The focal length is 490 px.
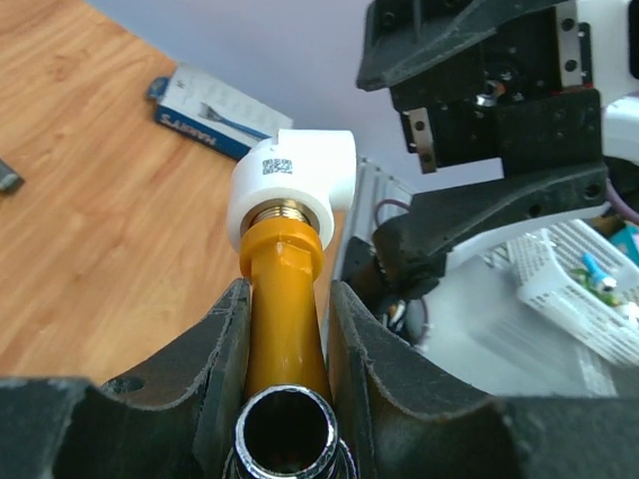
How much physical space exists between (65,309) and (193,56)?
0.512m

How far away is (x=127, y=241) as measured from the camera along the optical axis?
19.76 inches

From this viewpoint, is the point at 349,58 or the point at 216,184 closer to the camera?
the point at 216,184

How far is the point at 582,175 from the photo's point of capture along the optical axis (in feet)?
0.824

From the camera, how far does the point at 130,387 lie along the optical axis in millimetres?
70

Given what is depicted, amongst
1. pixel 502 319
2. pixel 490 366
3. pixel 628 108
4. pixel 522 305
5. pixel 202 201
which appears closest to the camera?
pixel 628 108

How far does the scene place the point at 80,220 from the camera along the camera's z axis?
0.484 meters

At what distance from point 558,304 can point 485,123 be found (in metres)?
0.694

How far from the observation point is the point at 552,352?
0.850 meters

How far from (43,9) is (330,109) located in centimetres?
44.3

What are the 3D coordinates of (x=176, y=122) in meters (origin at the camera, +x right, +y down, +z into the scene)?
(-0.188, -0.153, 0.626)

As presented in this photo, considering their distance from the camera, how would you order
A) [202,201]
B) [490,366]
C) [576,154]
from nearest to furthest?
1. [576,154]
2. [202,201]
3. [490,366]

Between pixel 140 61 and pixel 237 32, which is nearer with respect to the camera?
pixel 140 61

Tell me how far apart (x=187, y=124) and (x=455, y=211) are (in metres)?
0.471

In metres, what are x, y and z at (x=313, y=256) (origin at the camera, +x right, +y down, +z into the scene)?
(-0.002, 0.005, 0.155)

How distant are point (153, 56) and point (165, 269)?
0.373 m

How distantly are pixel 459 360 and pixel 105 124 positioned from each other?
1.845 feet

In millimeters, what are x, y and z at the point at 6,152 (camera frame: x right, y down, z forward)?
(-322, -89, 479)

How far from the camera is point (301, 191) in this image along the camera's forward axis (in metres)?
0.164

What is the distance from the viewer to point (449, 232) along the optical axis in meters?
0.233

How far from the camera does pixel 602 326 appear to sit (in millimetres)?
880

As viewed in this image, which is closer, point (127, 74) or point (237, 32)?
point (127, 74)

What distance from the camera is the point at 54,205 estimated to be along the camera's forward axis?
1.566 ft
